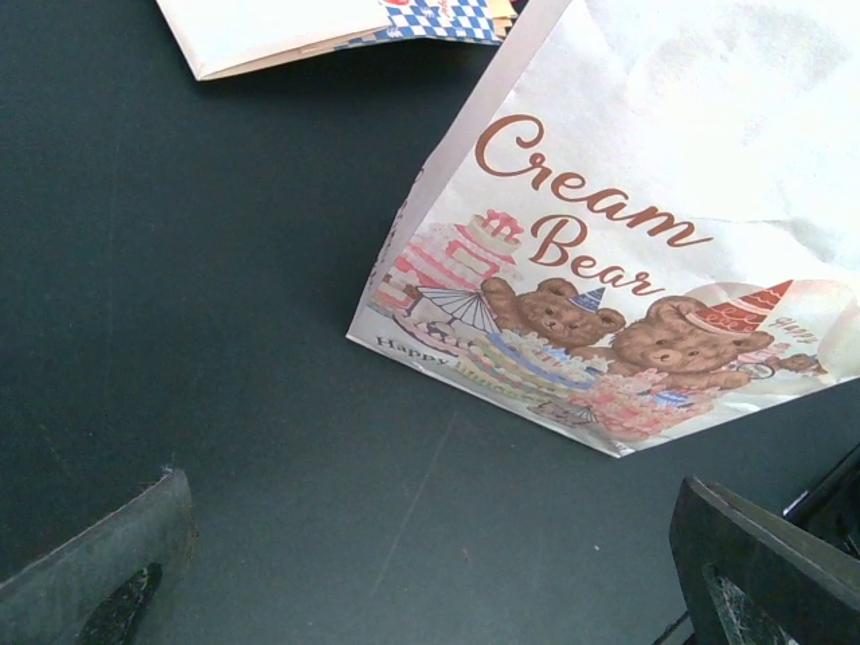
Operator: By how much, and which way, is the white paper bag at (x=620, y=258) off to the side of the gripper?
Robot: Approximately 7.0 centimeters to the right.
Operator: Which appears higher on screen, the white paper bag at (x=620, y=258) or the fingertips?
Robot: The white paper bag at (x=620, y=258) is higher in the photo.
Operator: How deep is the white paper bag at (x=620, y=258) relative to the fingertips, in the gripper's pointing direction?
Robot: Approximately 12.0 centimeters.
